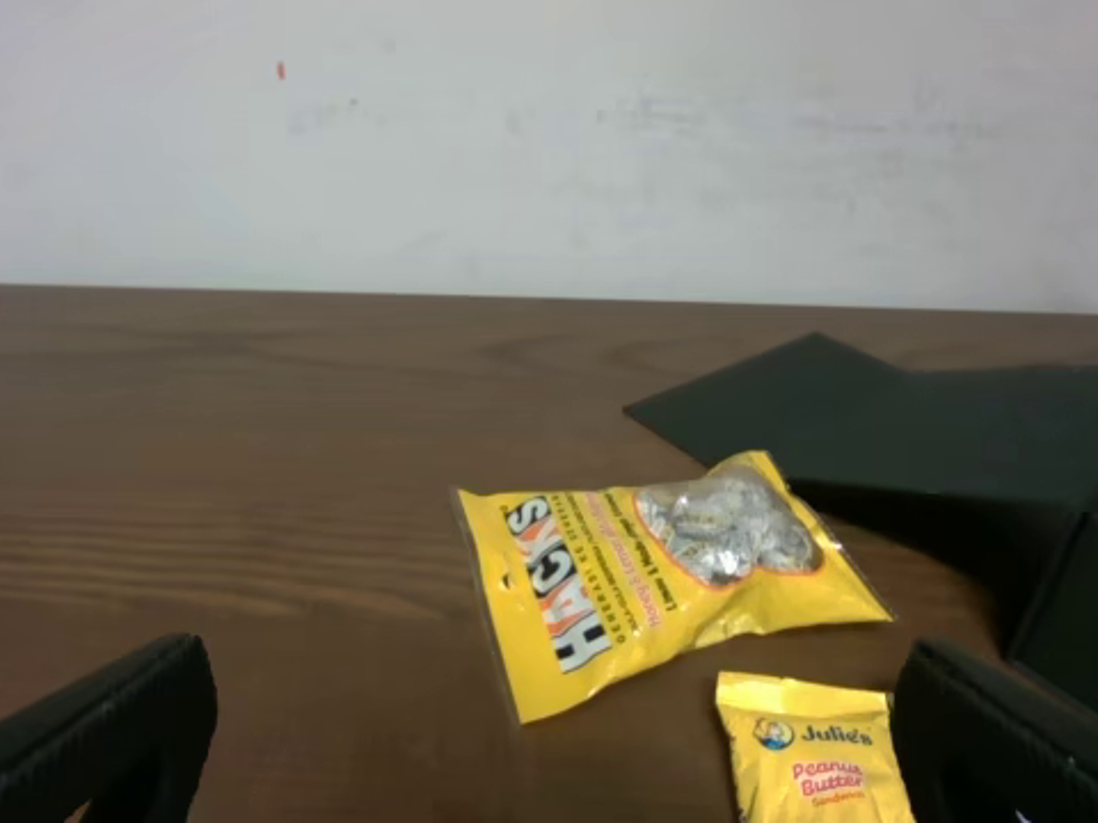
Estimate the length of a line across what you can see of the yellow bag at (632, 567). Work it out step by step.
Actual size ~ 15.5 cm
Edge pixels: (488, 608), (816, 516)
Size in pixels = sqrt((816 - 488)**2 + (608 - 516)**2) = 341 px
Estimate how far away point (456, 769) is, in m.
0.260
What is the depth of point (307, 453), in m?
0.422
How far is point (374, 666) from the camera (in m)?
0.297
